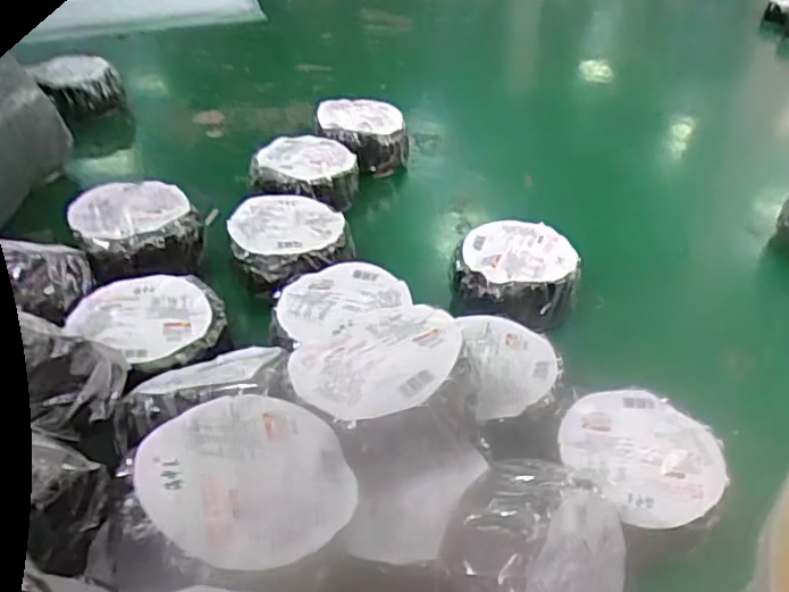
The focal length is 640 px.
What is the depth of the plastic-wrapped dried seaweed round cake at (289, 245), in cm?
93.1
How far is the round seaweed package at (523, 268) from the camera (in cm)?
91.2
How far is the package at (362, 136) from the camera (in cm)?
123.7
